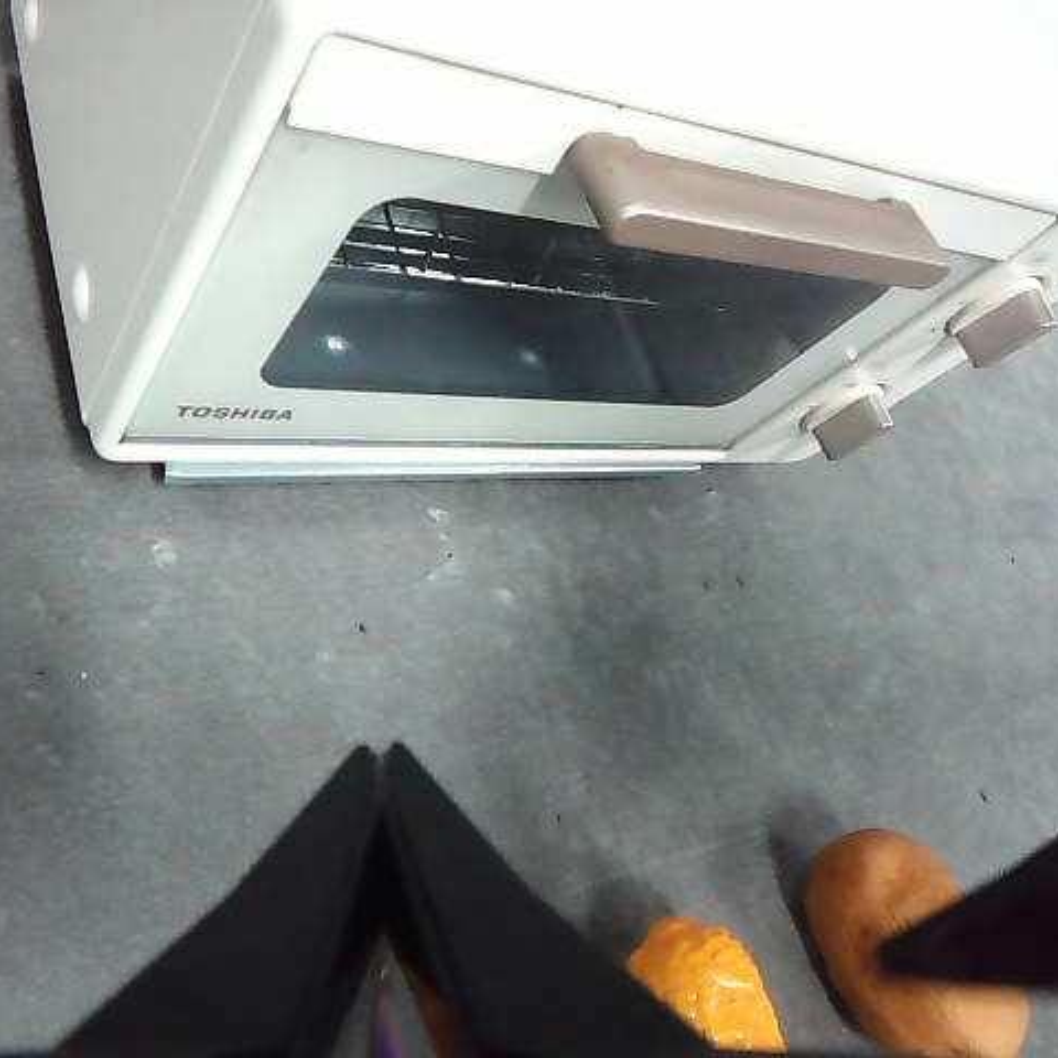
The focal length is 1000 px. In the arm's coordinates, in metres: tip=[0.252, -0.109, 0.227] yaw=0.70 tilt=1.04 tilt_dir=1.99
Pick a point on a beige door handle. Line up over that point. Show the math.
Beige door handle: pixel (653, 199)
Where the gripper would land: (70, 1040)
Error right in the picture ≈ 0.072 m
Error up in the picture ≈ 0.157 m
Picture right, in the arm's axes = (cos(yaw), sin(yaw)) = (cos(0.70), sin(0.70)) = (0.765, 0.644)
Picture up, in the arm's axes = (-sin(yaw), cos(yaw)) = (-0.644, 0.765)
Move = error right × picture right + error up × picture up = 0.072 × (0.765, 0.644) + 0.157 × (-0.644, 0.765) = (-0.046, 0.166) m
Target = tip + move = (0.252, -0.109) + (-0.046, 0.166) = (0.206, 0.057) m
Length of the move = √((-0.046)² + 0.166²) = 0.172 m
Lined up already (within 0.02 m)? 0.172 ≥ 0.02, so no
